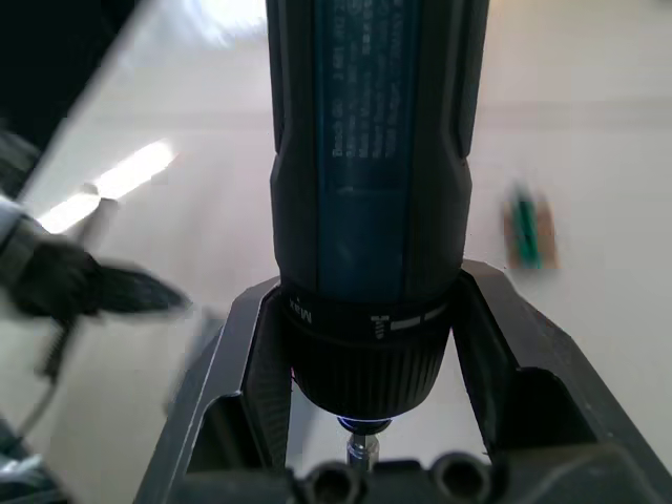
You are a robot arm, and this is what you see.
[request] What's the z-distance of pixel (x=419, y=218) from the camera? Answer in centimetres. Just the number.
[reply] 6.6
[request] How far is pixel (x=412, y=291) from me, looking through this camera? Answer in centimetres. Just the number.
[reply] 7.1
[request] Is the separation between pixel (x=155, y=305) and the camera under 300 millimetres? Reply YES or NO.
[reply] YES.
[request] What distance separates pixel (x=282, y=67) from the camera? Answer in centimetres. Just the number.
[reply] 6.3
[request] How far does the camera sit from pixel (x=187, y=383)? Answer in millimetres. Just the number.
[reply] 65
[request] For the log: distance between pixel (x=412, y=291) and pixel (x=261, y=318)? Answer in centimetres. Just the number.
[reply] 2.7
